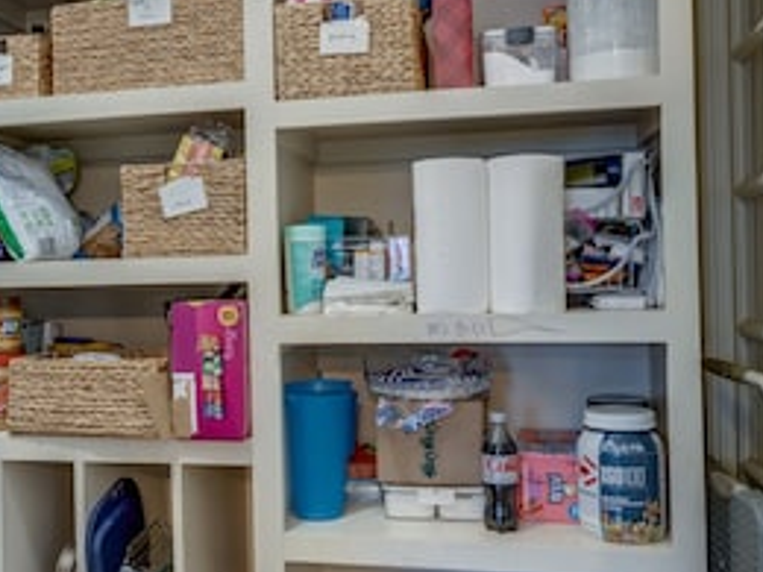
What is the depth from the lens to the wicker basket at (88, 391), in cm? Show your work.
Edges: (7, 391), (169, 396)
Actual size across the view ≈ 31.3 cm
Size in the image = sqrt((169 - 7)^2 + (396 - 391)^2) = 162 px
Focal length ≈ 850 px
Distance = focal length * actual size / size in the image = 850 * 31.3 / 162 = 164.2 cm
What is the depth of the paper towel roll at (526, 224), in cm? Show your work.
Edges: (524, 154), (526, 315)
Actual size across the view ≈ 28.4 cm
Size in the image = sqrt((526 - 524)^2 + (315 - 154)^2) = 161 px
Distance = focal length * actual size / size in the image = 850 * 28.4 / 161 = 149.9 cm
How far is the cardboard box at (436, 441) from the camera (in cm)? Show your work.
Edges: (374, 441), (483, 441)
Actual size across the view ≈ 20.9 cm
Size in the image = 483 - 374 = 109 px
Distance = focal length * actual size / size in the image = 850 * 20.9 / 109 = 163.0 cm
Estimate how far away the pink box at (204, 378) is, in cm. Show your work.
Edges: (208, 298), (211, 440)
Actual size across the view ≈ 26.9 cm
Size in the image = sqrt((211 - 208)^2 + (440 - 298)^2) = 142 px
Distance = focal length * actual size / size in the image = 850 * 26.9 / 142 = 161.0 cm
